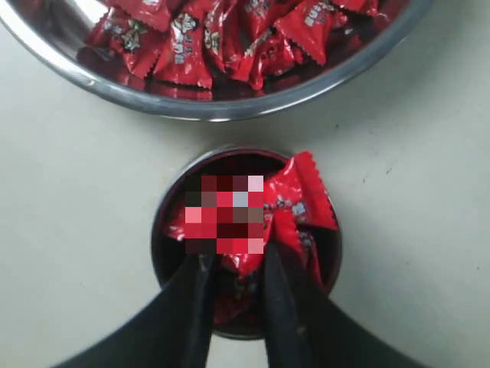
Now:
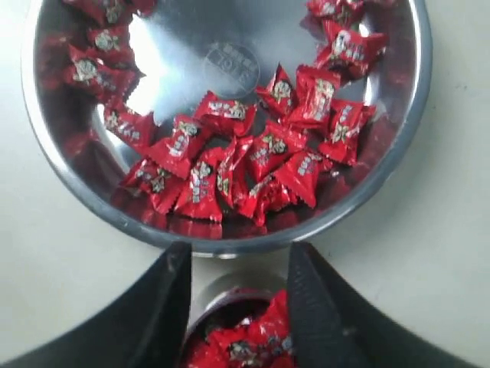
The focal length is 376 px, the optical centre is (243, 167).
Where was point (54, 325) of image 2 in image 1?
[28, 207]
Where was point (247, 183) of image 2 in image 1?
[242, 42]
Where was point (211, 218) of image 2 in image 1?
[199, 84]
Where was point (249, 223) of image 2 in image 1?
[244, 86]
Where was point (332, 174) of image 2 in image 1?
[346, 32]
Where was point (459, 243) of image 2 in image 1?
[486, 114]
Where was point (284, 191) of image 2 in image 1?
[287, 48]
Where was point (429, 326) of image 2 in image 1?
[442, 204]
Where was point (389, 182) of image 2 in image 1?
[411, 43]
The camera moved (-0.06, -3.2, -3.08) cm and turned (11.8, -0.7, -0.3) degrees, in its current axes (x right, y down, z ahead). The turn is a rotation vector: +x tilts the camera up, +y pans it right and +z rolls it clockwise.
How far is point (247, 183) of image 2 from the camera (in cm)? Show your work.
Same point in image 1: (242, 42)
Lens distortion: small
Without the rotation = (242, 42) rotated by (-11.8, 0.7, 0.3) degrees = (247, 124)
Shift in y = 124 - 183 = -59 px
Pixels from centre = 124 - 167 = -43 px
Depth = (focal length * move down - pixels from centre * move ahead) / shift = (376 * (-3.2) - (-43) * (-3.08)) / (-59) = (-1203.2 - 132.44) / (-59) = -1335.64 / (-59) = 22.6 cm
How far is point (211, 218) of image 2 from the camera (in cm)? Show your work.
Same point in image 1: (199, 84)
Lens distortion: small
Without the rotation = (199, 84) rotated by (-11.8, 0.7, 0.3) degrees = (205, 163)
Shift in y = 163 - 218 = -55 px
Pixels from centre = 163 - 167 = -4 px
Depth = (focal length * move down - pixels from centre * move ahead) / shift = (376 * (-3.2) - (-4) * (-3.08)) / (-55) = (-1203.2 - 12.32) / (-55) = -1215.52 / (-55) = 22.1 cm
